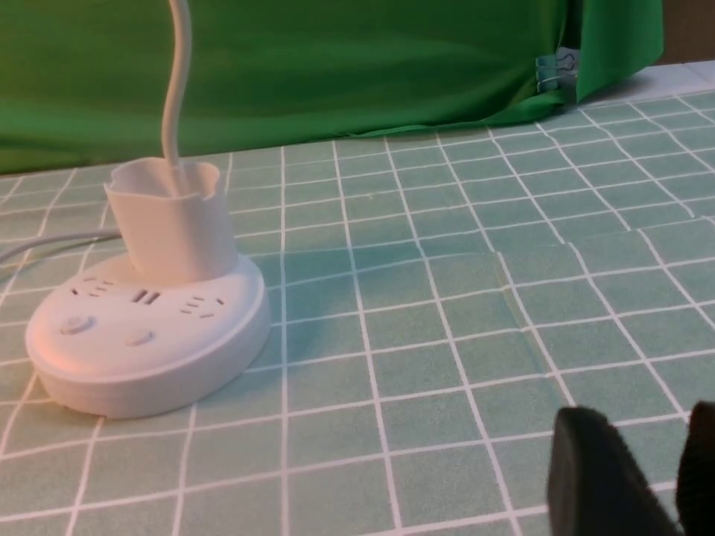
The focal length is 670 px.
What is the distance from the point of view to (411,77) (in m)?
0.62

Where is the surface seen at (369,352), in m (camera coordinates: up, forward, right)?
(-0.048, 0.383, 0.007)

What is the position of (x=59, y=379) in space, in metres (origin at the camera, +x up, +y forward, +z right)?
(-0.057, 0.357, -0.153)

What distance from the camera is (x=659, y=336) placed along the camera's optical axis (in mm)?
366

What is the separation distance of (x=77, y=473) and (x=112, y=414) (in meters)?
0.04

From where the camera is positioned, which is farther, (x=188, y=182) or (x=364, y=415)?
(x=188, y=182)

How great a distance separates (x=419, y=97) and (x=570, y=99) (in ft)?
0.48

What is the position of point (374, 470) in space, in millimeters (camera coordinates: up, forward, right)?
(-94, 314, 8)

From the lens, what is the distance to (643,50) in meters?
0.66

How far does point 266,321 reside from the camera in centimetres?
40.1

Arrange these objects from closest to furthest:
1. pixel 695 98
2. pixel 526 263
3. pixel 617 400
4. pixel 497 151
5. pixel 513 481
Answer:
pixel 513 481 < pixel 617 400 < pixel 526 263 < pixel 497 151 < pixel 695 98

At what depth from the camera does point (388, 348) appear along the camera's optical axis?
384 millimetres

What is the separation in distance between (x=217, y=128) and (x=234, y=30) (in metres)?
0.09

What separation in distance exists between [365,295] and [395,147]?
224 mm

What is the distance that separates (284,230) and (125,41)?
0.24 metres

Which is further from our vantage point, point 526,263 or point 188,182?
point 526,263

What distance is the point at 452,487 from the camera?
30.1 centimetres

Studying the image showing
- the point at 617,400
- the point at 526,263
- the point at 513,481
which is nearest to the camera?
the point at 513,481

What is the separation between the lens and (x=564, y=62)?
0.63m

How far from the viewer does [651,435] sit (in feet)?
1.02

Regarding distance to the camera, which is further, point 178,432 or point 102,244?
point 102,244

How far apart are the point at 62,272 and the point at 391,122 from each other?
0.31m

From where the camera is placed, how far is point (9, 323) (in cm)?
44.6
